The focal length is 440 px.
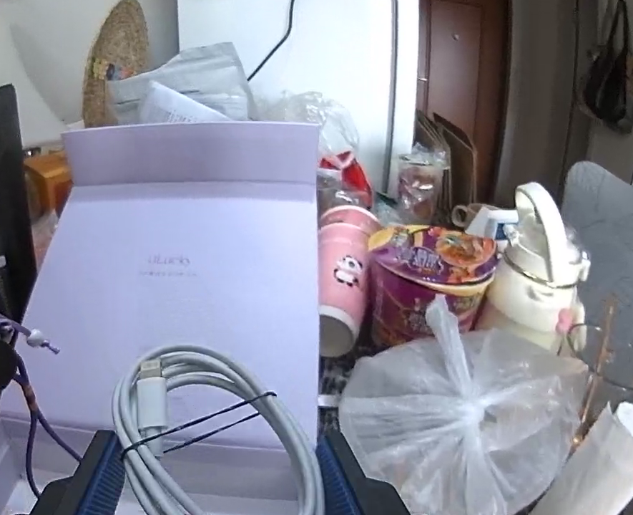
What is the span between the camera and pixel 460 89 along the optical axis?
3451 mm

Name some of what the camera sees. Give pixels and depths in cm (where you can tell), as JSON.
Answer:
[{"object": "cream bottle", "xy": [537, 263], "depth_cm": 36.7}, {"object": "coiled white charging cable", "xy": [229, 479]}, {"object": "rolled paper", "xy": [601, 471]}, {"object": "purple noodle cup", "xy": [423, 279], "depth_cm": 37.8}, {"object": "knotted plastic bag", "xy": [465, 415], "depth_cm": 23.2}]

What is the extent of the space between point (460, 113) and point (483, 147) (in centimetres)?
35.3

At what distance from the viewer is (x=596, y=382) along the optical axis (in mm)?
258

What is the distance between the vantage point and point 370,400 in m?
0.250

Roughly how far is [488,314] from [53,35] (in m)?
0.732

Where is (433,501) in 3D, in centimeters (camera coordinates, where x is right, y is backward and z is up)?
(6.5, -19.4, -11.8)

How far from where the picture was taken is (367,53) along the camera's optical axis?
2.767ft

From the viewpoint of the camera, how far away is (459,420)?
229mm

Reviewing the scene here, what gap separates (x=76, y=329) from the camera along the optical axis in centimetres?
27.9

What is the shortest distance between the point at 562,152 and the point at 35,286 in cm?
309.3

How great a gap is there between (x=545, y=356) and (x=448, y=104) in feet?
12.112

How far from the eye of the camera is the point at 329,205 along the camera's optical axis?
560mm

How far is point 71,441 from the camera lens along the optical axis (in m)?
0.241

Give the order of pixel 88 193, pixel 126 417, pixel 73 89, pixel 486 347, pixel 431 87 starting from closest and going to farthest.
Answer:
1. pixel 126 417
2. pixel 486 347
3. pixel 88 193
4. pixel 73 89
5. pixel 431 87

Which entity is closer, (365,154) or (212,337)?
(212,337)

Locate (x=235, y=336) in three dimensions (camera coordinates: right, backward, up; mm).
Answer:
(-54, -289, -53)
